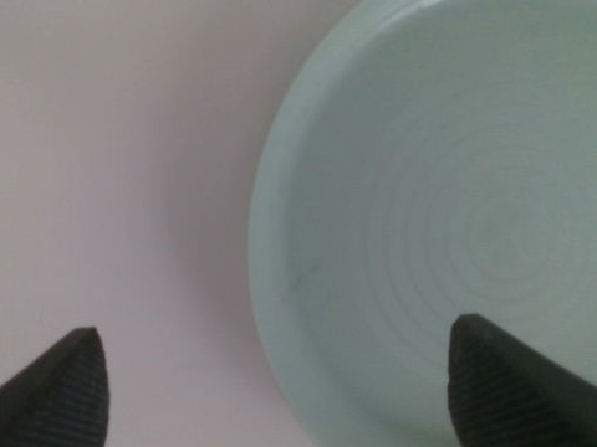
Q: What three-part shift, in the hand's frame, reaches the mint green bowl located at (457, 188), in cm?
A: Right: 6.0 cm, up: 1.2 cm, forward: 7.9 cm.
